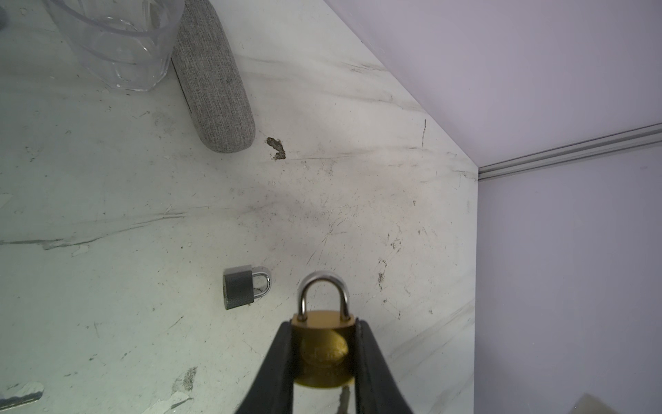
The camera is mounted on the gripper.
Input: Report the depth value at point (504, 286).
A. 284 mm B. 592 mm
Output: B
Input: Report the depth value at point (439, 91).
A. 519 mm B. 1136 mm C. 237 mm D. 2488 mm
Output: A
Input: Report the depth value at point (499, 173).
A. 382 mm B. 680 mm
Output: B
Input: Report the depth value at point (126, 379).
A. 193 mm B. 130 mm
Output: A
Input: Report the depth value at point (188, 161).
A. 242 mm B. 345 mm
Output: A
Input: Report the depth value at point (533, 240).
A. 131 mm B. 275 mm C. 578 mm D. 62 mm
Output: C
